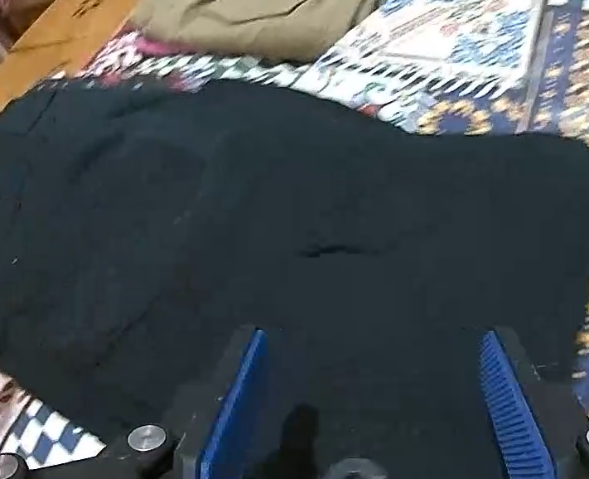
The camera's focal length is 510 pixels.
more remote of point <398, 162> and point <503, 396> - Point <398, 162>.
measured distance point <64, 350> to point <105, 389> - 4 cm.
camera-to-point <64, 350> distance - 23 cm.
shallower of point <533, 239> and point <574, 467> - Point <574, 467>.
